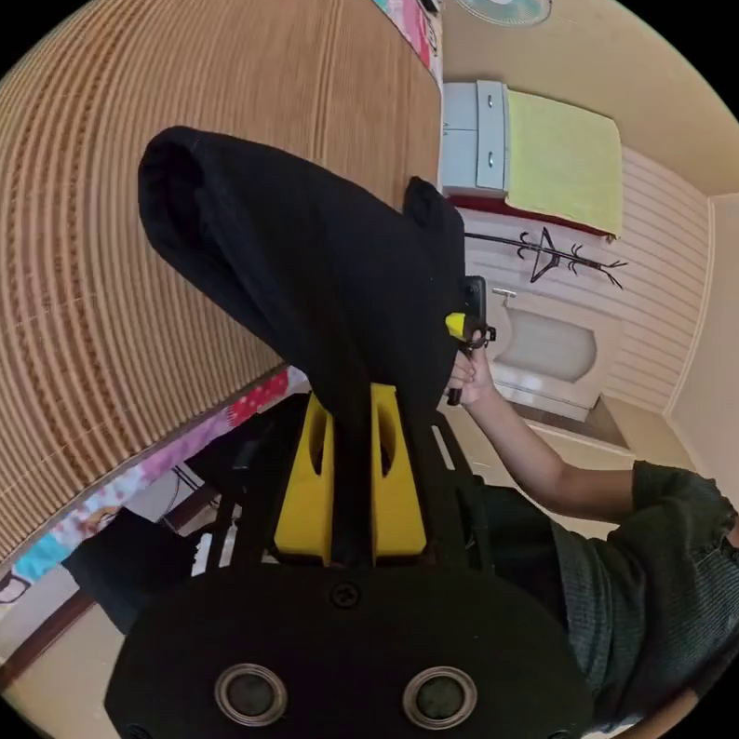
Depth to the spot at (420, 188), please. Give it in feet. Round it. The spot at (420, 188) sits about 2 feet away.
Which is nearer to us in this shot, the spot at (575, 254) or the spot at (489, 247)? The spot at (575, 254) is in front.
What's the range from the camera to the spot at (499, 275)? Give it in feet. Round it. Close to 6 feet.
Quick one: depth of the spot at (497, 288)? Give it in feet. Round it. About 6 feet from the camera.
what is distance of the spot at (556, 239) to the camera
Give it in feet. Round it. 5 feet from the camera.
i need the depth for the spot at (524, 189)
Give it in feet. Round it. Roughly 4 feet from the viewpoint.
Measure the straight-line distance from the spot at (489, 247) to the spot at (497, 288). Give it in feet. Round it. Just about 1 foot.
